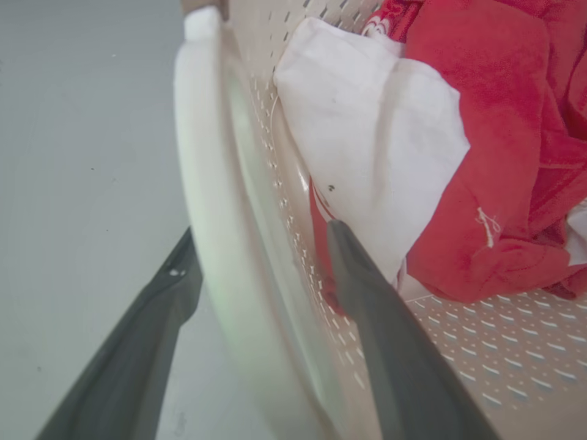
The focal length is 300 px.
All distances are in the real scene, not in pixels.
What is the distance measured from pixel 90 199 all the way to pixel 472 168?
0.29 meters

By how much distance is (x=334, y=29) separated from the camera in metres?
0.18

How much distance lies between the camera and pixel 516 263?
19.2 cm

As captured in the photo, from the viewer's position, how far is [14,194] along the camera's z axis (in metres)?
0.24

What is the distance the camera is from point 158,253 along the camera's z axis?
25.0 centimetres

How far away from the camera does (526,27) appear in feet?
0.56

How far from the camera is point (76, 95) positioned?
23.4cm

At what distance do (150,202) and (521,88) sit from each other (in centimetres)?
26.9

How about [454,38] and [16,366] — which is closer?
[454,38]

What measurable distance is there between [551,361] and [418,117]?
0.484ft

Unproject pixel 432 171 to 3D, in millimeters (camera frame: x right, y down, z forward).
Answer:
(83, -29, 183)

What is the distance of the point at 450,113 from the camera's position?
0.576 ft

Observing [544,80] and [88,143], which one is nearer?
[544,80]

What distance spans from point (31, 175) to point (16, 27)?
12.6cm

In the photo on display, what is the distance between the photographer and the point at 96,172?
24.2cm

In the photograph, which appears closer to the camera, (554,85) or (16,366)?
(554,85)

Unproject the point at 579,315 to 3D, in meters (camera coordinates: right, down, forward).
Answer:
(0.171, 0.057, 0.182)

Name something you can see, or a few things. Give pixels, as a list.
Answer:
- handle (210,183)
